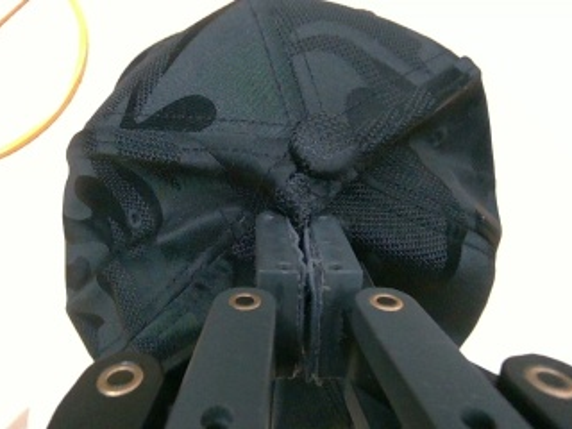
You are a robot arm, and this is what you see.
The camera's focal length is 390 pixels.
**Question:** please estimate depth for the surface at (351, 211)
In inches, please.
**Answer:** 4.4 in

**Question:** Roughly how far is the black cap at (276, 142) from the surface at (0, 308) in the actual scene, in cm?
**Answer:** 19.7 cm

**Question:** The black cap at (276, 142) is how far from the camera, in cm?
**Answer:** 10.7 cm

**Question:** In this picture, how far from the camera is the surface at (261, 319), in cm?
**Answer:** 6.6 cm

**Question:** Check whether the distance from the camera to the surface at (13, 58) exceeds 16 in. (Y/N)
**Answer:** N

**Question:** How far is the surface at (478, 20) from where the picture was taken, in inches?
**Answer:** 10.5 in

